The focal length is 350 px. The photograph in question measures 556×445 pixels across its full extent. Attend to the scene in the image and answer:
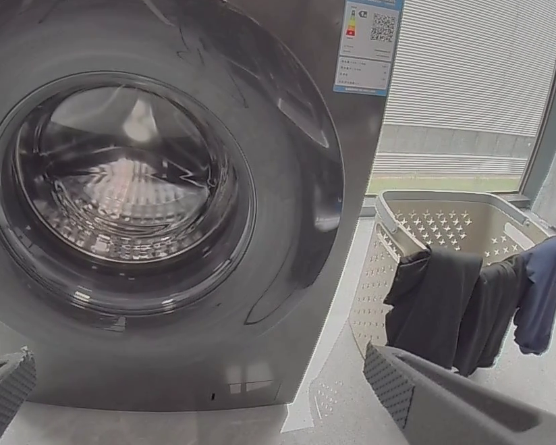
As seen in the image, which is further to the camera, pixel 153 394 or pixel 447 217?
pixel 447 217

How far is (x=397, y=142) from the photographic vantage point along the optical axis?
1.374 meters

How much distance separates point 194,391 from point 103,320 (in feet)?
0.798

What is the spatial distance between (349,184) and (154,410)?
52.8 centimetres

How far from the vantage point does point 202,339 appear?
0.489 metres

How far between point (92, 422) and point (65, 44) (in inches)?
25.14

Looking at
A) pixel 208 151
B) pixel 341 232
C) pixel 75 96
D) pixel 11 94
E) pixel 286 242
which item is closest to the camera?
pixel 11 94

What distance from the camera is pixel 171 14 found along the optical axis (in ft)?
0.789

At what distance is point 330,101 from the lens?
352mm

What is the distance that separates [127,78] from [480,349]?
74.8 cm

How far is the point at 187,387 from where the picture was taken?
0.564 m

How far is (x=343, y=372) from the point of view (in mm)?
776

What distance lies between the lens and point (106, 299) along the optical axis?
0.420 metres

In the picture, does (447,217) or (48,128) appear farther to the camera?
(447,217)

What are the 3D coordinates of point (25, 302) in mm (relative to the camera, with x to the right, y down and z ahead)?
(-306, 110, 363)

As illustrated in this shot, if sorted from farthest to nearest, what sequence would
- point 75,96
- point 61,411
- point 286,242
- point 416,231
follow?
point 416,231, point 61,411, point 286,242, point 75,96

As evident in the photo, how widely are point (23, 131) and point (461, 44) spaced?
1492 mm

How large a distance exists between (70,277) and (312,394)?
539 mm

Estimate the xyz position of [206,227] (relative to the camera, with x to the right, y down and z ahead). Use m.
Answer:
(-0.084, 0.007, 0.412)

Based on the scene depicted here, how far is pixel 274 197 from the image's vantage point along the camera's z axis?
361 mm

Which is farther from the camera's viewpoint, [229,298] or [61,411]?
[61,411]

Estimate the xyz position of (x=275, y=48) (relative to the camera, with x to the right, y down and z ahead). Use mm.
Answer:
(2, -140, 267)

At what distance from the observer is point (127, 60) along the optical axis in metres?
0.257
